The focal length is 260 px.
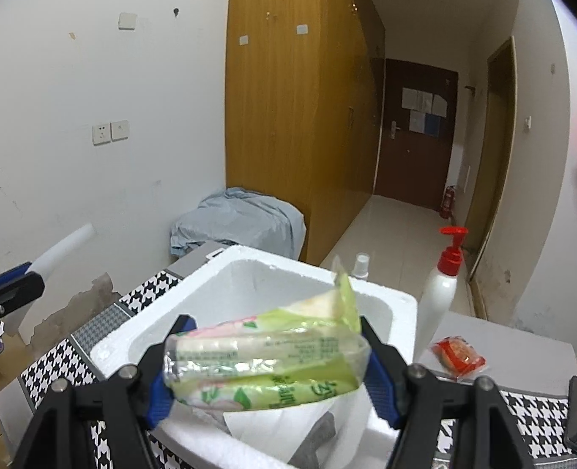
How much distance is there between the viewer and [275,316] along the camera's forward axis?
0.095 meters

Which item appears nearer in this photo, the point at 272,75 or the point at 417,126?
the point at 272,75

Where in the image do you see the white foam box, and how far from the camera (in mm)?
[377,302], 189 mm

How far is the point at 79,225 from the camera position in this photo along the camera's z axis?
799mm

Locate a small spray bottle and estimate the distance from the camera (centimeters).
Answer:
[361, 266], 31.2 centimeters

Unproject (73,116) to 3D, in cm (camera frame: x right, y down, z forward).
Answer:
(-79.4, -47.1, 64.6)

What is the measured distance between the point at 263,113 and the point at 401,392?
1.461 metres

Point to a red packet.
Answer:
(459, 357)

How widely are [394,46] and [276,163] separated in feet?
9.871

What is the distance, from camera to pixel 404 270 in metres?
1.931

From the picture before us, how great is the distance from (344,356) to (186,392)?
5.7 centimetres

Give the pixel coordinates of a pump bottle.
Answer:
(442,285)

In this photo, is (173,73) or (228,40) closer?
(173,73)

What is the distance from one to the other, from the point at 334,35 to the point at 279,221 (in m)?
1.155

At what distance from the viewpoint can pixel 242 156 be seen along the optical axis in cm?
149.8

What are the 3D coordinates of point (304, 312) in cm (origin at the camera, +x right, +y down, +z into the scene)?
(0.7, 3.0, 9.7)

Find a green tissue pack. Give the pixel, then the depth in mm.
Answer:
(267, 366), 81 mm

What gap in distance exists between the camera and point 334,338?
0.087 meters

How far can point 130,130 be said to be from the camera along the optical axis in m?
0.911

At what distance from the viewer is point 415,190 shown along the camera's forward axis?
11.066 feet

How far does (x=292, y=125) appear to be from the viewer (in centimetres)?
128.3
